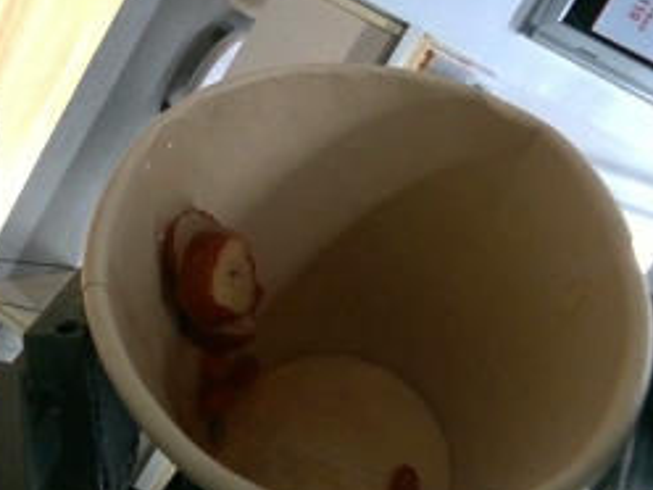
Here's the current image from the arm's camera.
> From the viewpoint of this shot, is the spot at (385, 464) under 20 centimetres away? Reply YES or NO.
YES
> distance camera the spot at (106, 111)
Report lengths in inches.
about 65 inches
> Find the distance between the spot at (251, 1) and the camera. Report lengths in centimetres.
about 181 centimetres
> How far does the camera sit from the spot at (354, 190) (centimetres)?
about 13 centimetres
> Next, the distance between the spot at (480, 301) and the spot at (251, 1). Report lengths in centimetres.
about 188 centimetres
